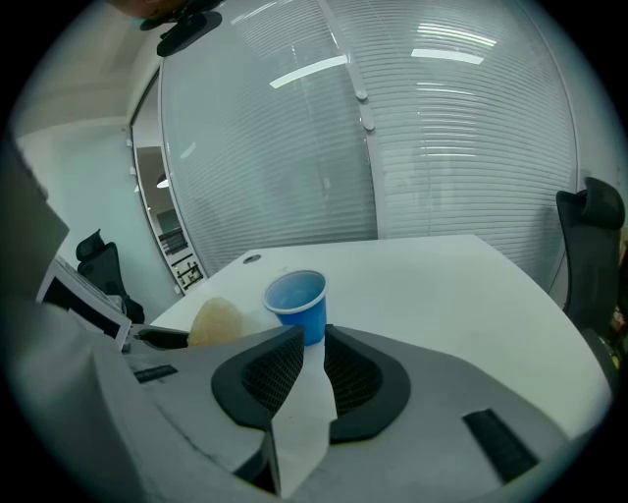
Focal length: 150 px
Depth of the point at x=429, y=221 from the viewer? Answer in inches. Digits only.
15.4
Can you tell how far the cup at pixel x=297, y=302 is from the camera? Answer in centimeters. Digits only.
17.4
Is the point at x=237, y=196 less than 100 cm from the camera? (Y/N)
Y
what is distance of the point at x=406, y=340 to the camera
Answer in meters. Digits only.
0.139
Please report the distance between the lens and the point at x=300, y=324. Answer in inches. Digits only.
5.7
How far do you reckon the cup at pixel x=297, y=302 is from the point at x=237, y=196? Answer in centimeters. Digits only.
56.8
